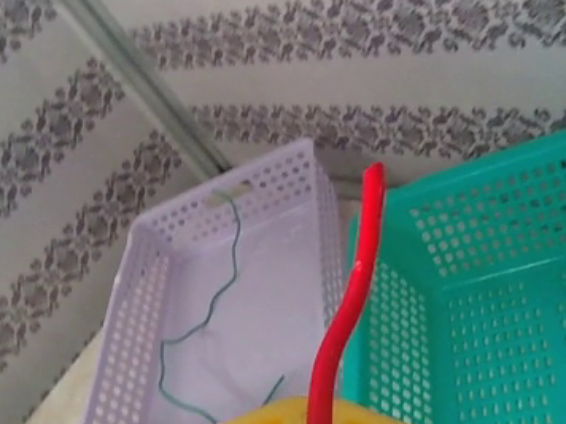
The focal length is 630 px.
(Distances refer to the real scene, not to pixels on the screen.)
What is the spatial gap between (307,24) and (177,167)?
1.317ft

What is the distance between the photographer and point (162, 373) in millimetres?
690

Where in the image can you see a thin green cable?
(193, 331)

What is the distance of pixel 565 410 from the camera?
1.440ft

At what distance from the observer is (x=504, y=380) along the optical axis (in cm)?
47.8

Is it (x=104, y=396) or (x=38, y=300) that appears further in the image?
(x=38, y=300)

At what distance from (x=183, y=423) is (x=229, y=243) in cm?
23.6

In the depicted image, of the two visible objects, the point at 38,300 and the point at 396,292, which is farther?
the point at 38,300

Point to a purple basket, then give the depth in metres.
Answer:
(145,283), 0.746 metres

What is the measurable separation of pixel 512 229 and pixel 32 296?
604 millimetres

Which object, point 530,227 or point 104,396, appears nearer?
point 530,227

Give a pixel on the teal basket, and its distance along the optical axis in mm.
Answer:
(565,331), 477 mm

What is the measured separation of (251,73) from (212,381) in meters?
0.345

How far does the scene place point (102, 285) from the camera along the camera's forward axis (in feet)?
2.897

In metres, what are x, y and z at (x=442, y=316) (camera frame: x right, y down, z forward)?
(0.140, 0.092, 0.545)

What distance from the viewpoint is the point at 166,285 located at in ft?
2.538

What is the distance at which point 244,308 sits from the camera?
693 mm

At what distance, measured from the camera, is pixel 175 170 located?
0.937 metres

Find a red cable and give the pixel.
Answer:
[344, 313]

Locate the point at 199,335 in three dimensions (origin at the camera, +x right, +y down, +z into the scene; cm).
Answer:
(-9.2, 13.7, 70.3)

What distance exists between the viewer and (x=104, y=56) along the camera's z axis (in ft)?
2.729
